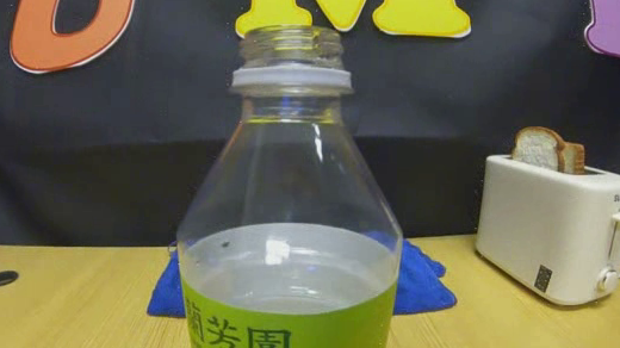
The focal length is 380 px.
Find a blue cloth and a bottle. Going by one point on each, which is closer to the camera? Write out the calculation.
Blue cloth: at (422, 293), depth: about 36.4 cm
Bottle: at (290, 240), depth: about 8.3 cm
Depths: 8.3 < 36.4
Closer to the camera: bottle
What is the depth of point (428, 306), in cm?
34.5
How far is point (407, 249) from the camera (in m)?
0.47
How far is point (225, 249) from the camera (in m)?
0.08
